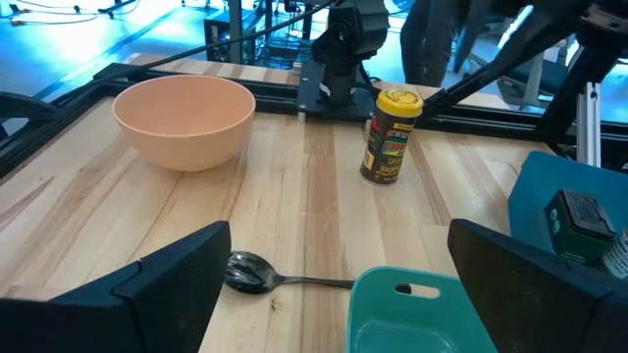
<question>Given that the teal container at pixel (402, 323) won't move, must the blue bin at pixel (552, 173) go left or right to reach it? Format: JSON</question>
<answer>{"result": "left"}</answer>
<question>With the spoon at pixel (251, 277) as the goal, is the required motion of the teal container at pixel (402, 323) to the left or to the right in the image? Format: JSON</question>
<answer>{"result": "left"}</answer>
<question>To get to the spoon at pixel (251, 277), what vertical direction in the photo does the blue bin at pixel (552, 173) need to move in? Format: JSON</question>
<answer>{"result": "down"}</answer>
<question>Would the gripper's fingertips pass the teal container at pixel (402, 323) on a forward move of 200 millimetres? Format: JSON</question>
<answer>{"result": true}</answer>
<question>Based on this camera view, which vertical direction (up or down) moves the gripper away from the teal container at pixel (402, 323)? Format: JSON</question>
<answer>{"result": "up"}</answer>
